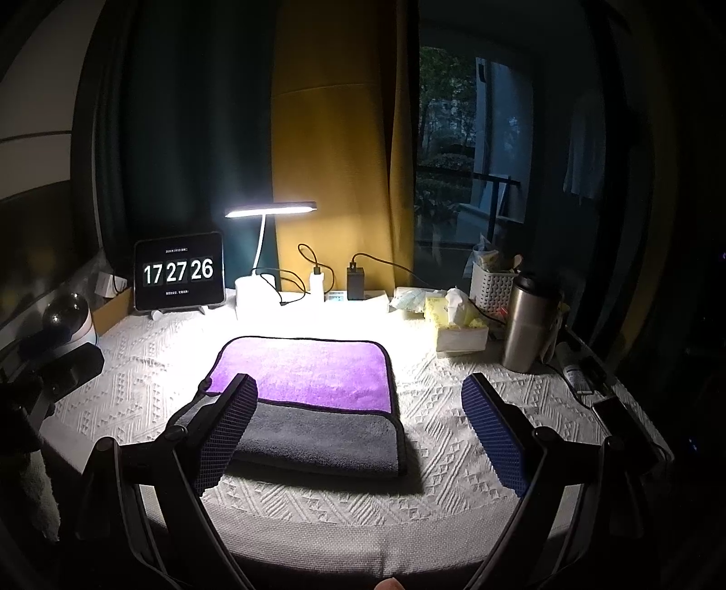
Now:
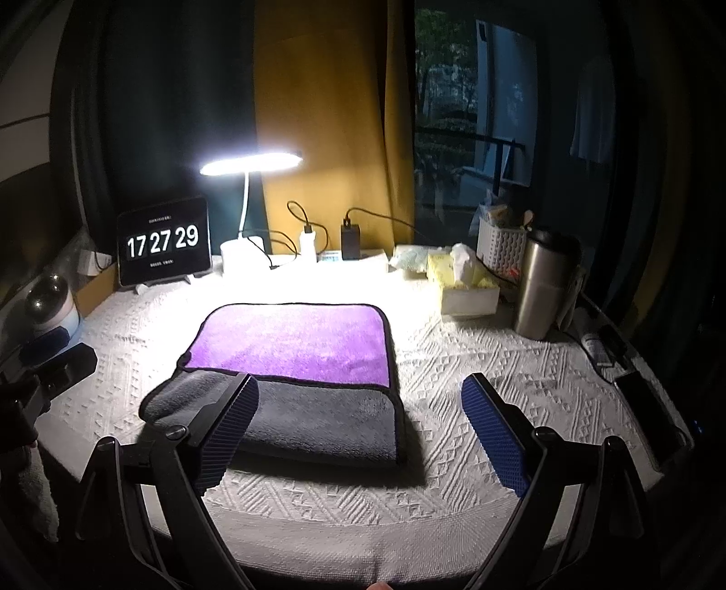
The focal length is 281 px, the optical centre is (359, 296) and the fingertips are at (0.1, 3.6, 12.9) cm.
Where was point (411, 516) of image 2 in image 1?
[411, 518]
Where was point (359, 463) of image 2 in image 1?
[367, 474]
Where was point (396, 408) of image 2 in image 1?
[398, 430]
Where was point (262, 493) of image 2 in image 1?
[283, 500]
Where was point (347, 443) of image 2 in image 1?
[357, 457]
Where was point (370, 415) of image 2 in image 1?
[376, 435]
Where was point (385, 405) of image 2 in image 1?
[388, 428]
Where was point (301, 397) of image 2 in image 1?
[315, 421]
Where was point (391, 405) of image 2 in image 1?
[393, 427]
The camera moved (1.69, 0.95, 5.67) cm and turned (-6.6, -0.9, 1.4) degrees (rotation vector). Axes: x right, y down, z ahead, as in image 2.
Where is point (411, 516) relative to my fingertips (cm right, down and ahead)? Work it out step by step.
Match in image 1: (411, 518)
Lens distortion: too large to triangulate
Estimated depth ~ 18.4 cm
Right of the camera ~ 4.5 cm
Down from the camera ~ 19.1 cm
From the fingertips = (right, down, depth) - fingertips = (4.5, 19.1, 18.4) - (0.1, 3.6, 12.9) = (4.4, 15.5, 5.5) cm
Is that point where the fingertips would close? no
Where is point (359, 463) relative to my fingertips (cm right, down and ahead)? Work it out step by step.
Match in image 1: (367, 474)
Lens distortion: too large to triangulate
Estimated depth ~ 22.3 cm
Right of the camera ~ 0.0 cm
Down from the camera ~ 15.2 cm
From the fingertips = (right, down, depth) - fingertips = (0.0, 15.2, 22.3) - (0.1, 3.6, 12.9) = (-0.1, 11.6, 9.4) cm
Is that point where the fingertips would close? no
